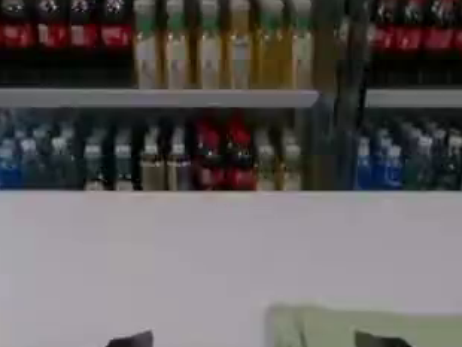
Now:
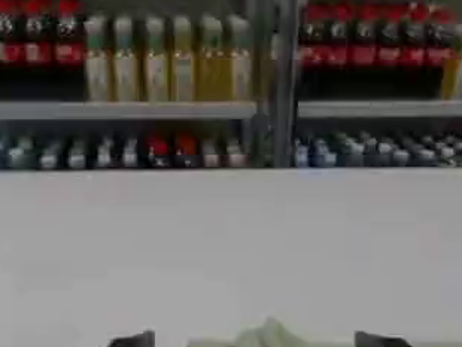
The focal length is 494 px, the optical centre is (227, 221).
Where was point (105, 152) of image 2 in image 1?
[151, 142]
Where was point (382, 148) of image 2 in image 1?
[452, 141]
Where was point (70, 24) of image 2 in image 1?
[118, 3]
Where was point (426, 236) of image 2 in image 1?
out of view
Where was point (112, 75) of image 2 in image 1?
[162, 60]
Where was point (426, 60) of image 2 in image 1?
out of view
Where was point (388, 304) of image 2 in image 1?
out of view
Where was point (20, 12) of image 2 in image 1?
out of view
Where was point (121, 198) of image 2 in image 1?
[199, 232]
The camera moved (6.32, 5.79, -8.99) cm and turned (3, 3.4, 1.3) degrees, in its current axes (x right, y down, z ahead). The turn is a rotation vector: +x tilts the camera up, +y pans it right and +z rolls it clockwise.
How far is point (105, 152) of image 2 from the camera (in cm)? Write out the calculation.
Match in image 1: (151, 142)
Lens distortion: small
Corrected for the turn = (151, 142) rotated by (-3, -3.4, -1.3) degrees = (120, 170)
Disparity in y = 170 - 152 = 18 px
Pixels from centre = 170 - 221 = -51 px
Depth = (focal length · move down - pixels from centre · move ahead) / disparity = (494 · 5.79 - (-51) · (-8.99)) / 18 = (2860.26 - 458.49) / 18 = 2401.77 / 18 = 133.4 cm
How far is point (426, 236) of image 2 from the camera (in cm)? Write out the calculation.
Match in image 1: out of view, so can't triangulate
Depth ≈ 47.2 cm
